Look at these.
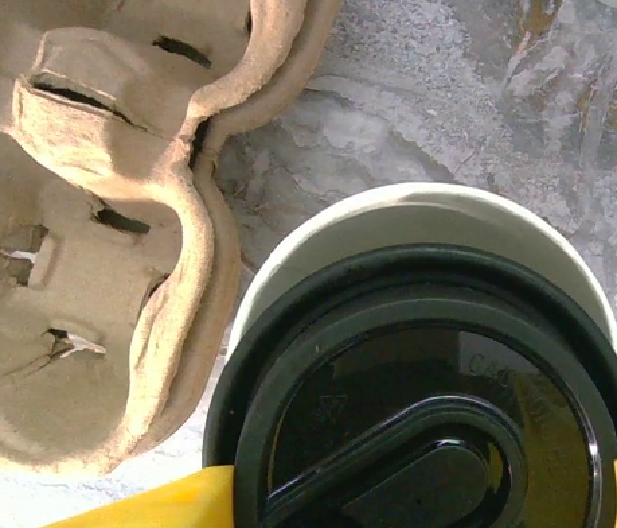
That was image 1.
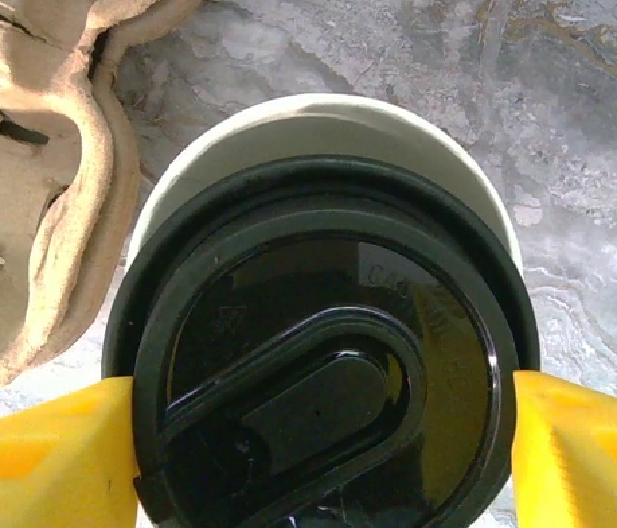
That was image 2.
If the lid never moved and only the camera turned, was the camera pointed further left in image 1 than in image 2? Yes.
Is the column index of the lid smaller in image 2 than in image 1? Yes.
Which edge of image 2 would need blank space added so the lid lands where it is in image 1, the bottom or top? Top.
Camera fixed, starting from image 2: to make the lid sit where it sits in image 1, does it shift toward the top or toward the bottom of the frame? Toward the bottom.
